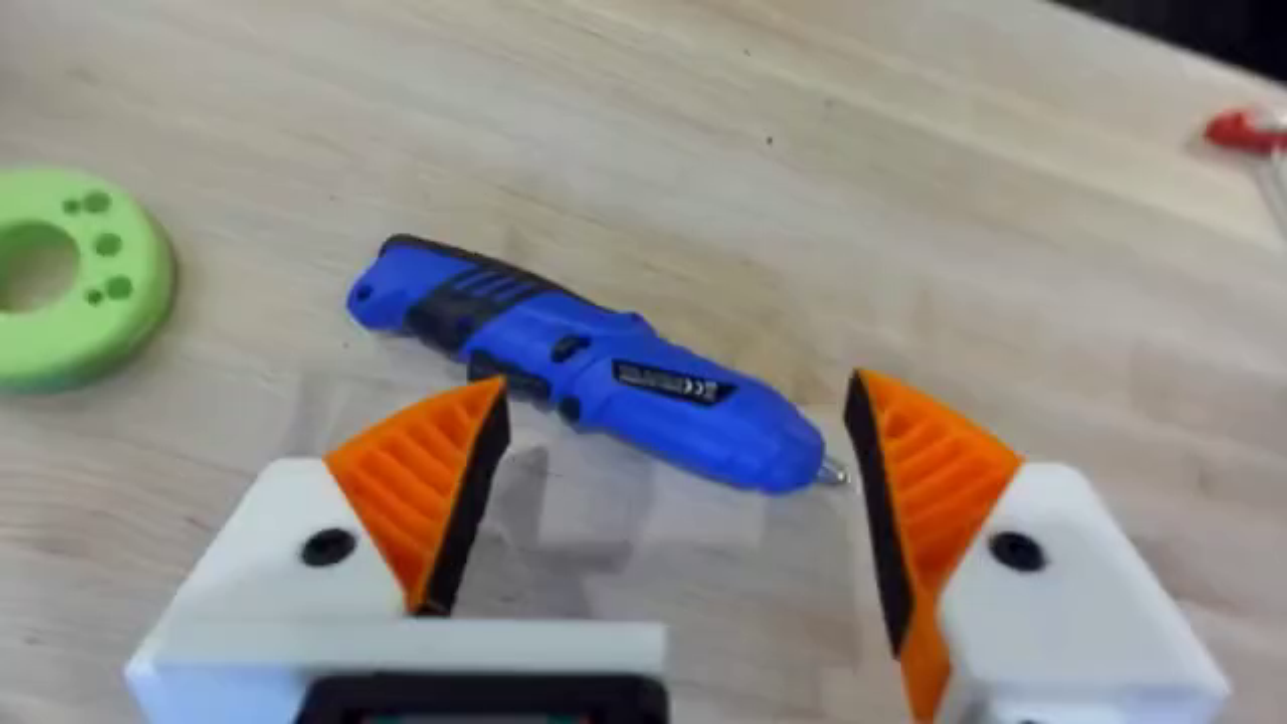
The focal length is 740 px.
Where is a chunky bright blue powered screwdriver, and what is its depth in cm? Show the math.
Location: (584, 358)
Edge pixels: (580, 429), (627, 311)
Span in the image = √((627 − 580)² + (429 − 311)²) = 127 px
Actual span ≈ 5.3 cm
Depth = focal length × actual span / span in the image = 740 × 5.3 / 127 = 30.9 cm
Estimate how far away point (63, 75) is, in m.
0.330
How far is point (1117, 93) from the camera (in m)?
0.464
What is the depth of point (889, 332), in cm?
37.3
